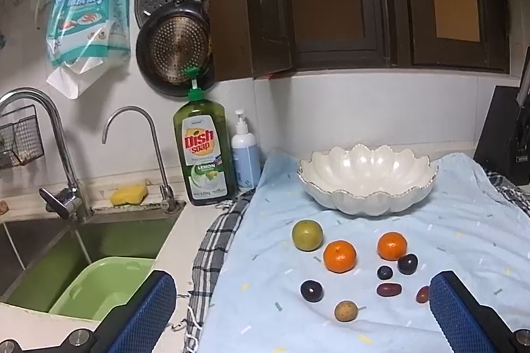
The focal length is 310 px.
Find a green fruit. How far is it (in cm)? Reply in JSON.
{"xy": [307, 234], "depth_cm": 45.6}
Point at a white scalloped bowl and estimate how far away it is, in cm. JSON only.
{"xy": [360, 180], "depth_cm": 68.9}
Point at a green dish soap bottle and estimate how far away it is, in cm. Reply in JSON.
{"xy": [199, 124], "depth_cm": 58.4}
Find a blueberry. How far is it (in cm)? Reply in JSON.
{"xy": [407, 263], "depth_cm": 39.3}
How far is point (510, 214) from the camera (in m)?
0.486
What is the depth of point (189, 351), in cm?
29.2
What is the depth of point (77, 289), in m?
0.566
